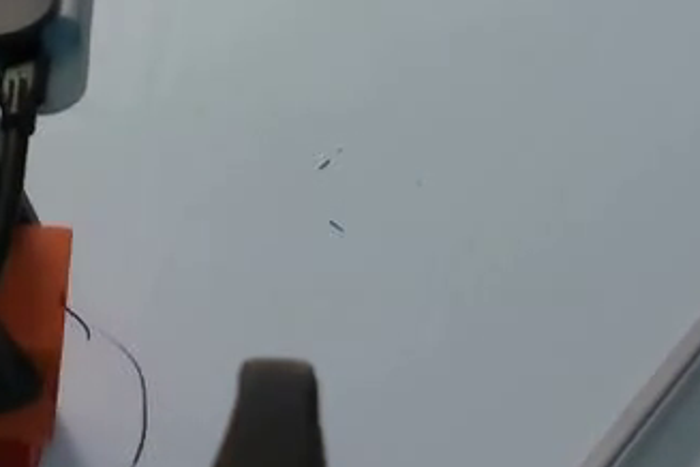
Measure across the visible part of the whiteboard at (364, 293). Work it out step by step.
True size ≈ 27.8 cm
Edges: (57, 118), (628, 443)
Size in the image = √((628 − 57)² + (443 − 118)²) = 657 px
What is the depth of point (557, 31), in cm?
69.1
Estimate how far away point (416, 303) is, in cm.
54.9
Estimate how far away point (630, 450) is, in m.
0.515
